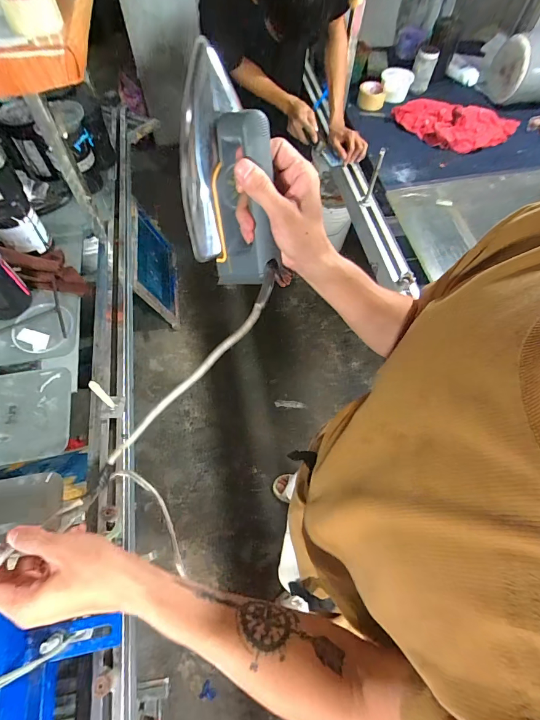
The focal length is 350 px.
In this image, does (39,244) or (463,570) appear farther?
(39,244)

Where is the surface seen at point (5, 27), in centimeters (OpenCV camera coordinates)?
(-45.6, -57.2, 60.3)

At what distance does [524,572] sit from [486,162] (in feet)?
4.458

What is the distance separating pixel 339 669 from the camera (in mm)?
313

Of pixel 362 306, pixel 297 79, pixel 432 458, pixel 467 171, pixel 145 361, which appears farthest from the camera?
pixel 145 361

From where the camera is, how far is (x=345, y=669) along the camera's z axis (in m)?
0.314

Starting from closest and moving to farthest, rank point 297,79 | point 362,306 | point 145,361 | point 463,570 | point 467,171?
point 463,570, point 362,306, point 467,171, point 297,79, point 145,361

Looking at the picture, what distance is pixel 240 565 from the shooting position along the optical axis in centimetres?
134.3

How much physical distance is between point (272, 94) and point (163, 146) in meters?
1.602

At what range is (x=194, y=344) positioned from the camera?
5.797 feet

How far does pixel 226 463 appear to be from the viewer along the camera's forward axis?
4.974 ft

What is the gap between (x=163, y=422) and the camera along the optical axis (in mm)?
1545

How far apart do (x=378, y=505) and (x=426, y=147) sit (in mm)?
1281

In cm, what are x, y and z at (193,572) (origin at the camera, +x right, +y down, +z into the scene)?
(-28.4, 78.5, 129.8)

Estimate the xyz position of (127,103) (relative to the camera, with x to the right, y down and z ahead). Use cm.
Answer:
(-85.9, -153.8, 210.4)

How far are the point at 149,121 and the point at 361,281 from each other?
1.410m

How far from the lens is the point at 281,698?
30.4 centimetres

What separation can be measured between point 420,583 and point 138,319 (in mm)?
1707

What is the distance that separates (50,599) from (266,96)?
4.396 ft

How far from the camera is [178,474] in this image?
4.826ft

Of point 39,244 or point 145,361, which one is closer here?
point 39,244

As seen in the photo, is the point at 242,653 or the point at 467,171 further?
the point at 467,171

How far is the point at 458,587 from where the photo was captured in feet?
0.657
